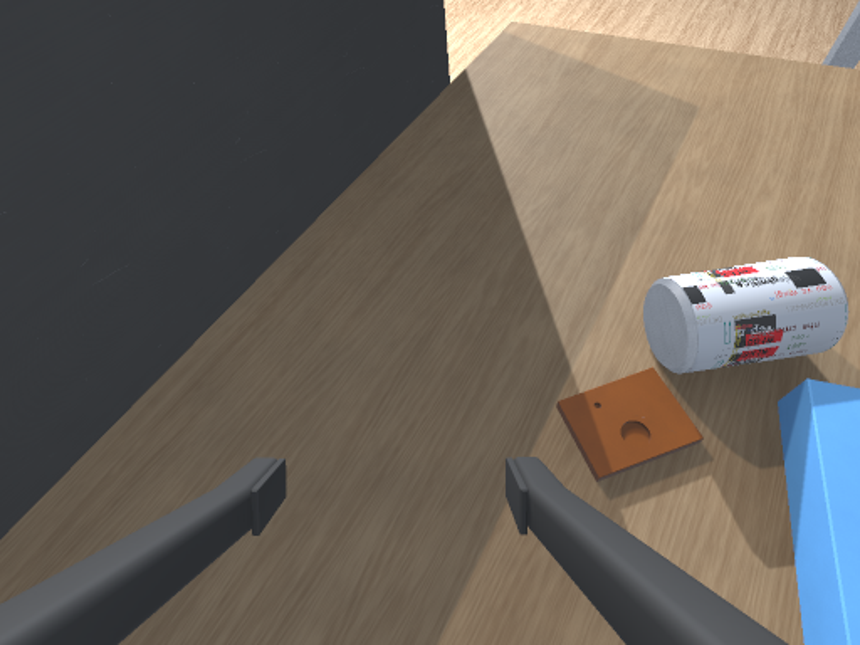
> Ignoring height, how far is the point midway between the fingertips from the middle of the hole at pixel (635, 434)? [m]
0.16m.
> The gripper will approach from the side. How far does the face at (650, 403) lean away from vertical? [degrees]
90°.
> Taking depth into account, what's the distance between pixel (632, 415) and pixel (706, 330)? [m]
0.08m.
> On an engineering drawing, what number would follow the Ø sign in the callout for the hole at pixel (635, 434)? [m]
0.02m.
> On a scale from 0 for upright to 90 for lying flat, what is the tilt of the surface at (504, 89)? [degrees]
90°.
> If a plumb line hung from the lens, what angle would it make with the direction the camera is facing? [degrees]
35°.
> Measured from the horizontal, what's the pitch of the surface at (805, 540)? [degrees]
90°.
